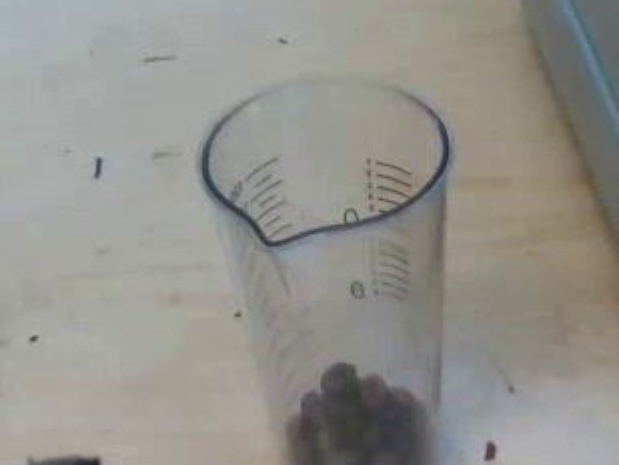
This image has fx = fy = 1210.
Input: What's the camera's distance to the spot at 545,371? Reply in plain English.
Output: Around 35.0 centimetres.
Input: From the camera, how far is the spot at 501,31? Reply in plain English.
Output: 48.8 centimetres.
Input: Which has the larger depth value, the spot at 565,297 or the spot at 51,63? Reply in plain English.
Output: The spot at 51,63, by depth.
Input: Report the depth value at the spot at 599,223. Reply in plain English.
Output: Approximately 39.6 centimetres.
Input: What distance separates the spot at 317,251 from the camera? Reply in plain English.
Output: Maybe 24.1 centimetres.
Input: Camera distance of the spot at 93,69? Reply in plain English.
Output: 48.9 centimetres from the camera.
